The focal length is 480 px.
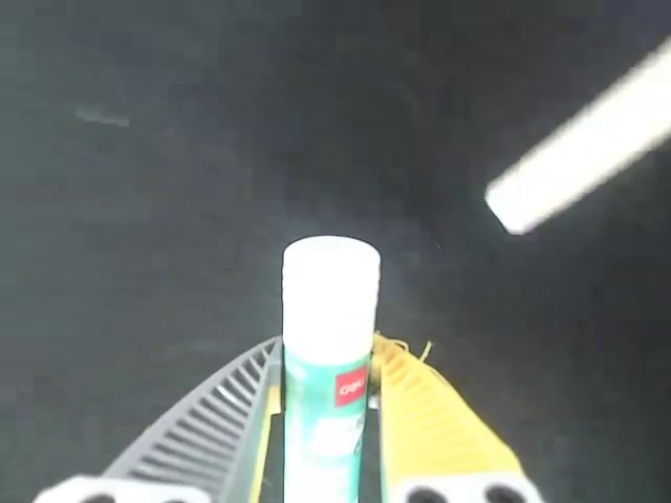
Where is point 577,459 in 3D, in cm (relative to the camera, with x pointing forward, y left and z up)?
(17.8, -9.4, -7.9)

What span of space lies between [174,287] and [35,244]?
61mm

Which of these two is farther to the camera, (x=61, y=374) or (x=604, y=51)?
(x=61, y=374)

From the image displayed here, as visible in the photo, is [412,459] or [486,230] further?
[486,230]

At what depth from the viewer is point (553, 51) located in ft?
0.473

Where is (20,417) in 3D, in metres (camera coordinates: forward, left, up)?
(0.222, 0.141, -0.079)

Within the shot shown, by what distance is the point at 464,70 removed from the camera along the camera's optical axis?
0.150 meters

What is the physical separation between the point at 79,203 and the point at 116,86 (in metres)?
0.048

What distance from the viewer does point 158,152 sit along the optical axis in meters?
0.175

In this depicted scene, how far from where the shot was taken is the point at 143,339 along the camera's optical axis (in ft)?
0.651

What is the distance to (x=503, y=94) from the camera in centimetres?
15.0

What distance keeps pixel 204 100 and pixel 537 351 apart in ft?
0.482

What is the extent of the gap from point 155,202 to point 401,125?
9.5 centimetres

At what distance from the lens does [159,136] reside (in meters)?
0.173

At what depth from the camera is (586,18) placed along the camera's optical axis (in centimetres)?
14.0

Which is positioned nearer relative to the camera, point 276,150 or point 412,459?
point 412,459

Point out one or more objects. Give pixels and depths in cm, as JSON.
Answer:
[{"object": "cream pen", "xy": [591, 146], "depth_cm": 15.0}, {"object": "glue stick", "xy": [330, 313], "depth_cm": 11.4}]

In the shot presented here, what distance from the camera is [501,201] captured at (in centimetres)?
15.9
